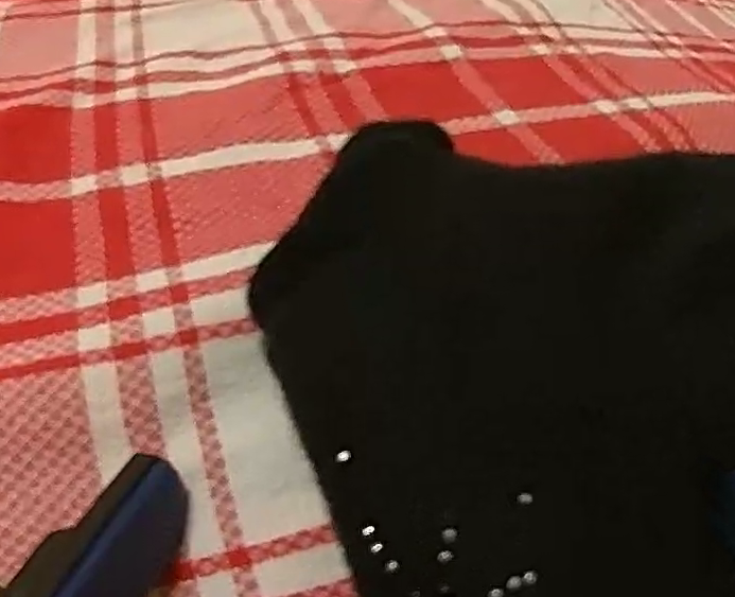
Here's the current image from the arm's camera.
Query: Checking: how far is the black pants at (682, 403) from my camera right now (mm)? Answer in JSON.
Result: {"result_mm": 101}
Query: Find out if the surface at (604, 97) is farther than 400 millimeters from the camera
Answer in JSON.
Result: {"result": false}
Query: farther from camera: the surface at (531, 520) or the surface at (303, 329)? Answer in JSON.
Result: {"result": "surface at (303, 329)"}
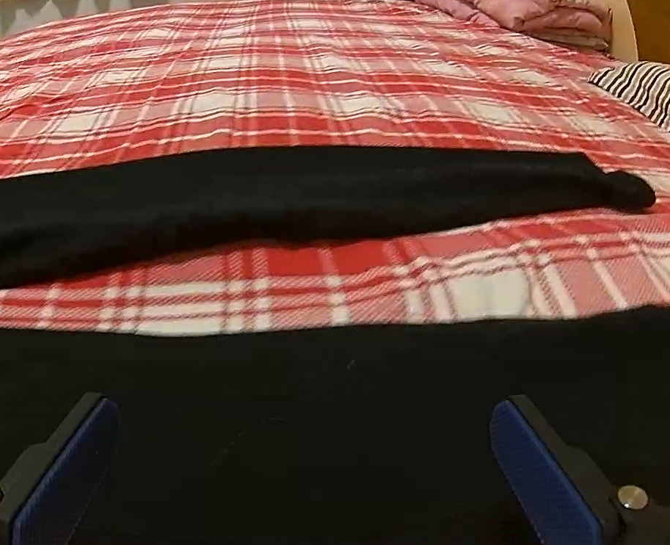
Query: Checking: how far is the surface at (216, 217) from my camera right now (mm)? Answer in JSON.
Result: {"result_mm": 270}
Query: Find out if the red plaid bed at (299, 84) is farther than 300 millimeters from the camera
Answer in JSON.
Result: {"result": true}
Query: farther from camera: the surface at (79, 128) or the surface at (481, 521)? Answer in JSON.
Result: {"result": "surface at (79, 128)"}
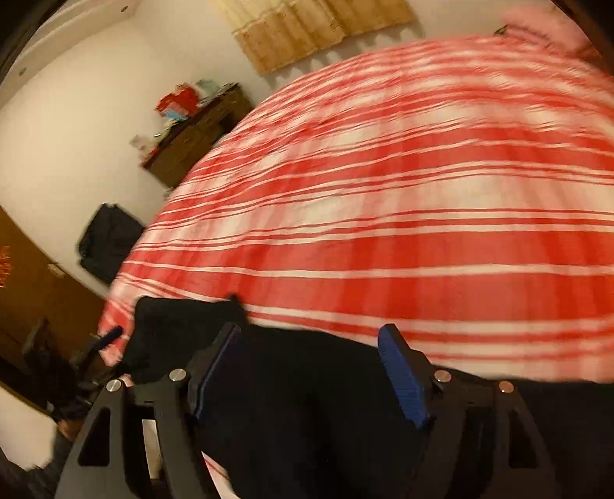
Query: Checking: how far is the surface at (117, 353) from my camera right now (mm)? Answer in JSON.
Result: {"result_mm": 325}
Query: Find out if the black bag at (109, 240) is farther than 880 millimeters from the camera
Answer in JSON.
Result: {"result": true}
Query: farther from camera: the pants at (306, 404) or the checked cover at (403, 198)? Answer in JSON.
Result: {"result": "checked cover"}
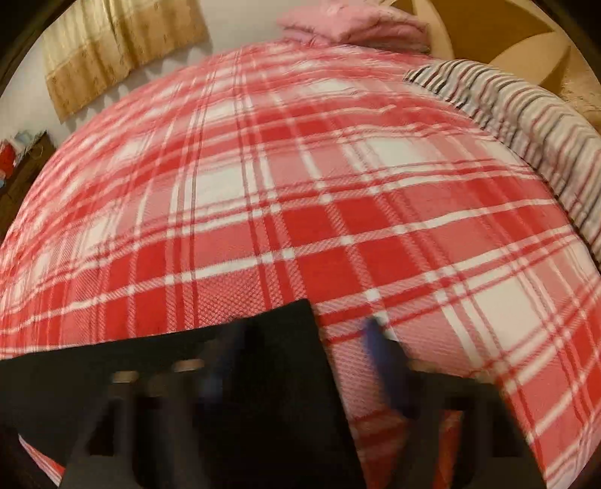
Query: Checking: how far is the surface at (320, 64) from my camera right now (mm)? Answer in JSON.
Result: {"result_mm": 343}
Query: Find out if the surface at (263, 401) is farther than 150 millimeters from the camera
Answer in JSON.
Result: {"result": false}
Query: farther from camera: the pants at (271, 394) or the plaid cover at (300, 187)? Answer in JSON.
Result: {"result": "plaid cover"}
